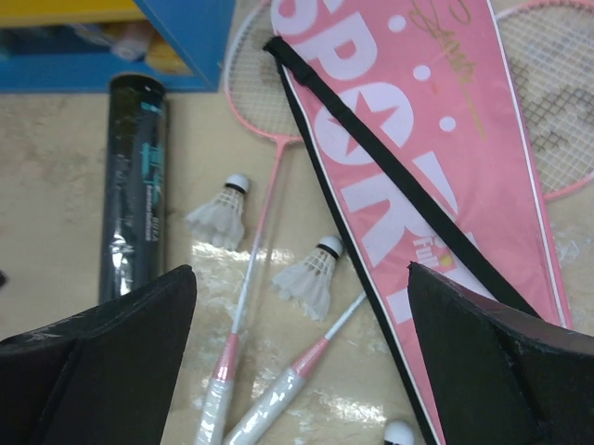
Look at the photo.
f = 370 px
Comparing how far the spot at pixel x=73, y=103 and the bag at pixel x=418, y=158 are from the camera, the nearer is the bag at pixel x=418, y=158.
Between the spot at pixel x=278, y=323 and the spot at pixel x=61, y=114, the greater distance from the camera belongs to the spot at pixel x=61, y=114.
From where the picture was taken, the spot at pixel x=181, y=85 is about 474 mm away.
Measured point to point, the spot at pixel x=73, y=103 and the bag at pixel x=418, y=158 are 492 mm apart.
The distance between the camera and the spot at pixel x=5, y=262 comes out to 493 mm.
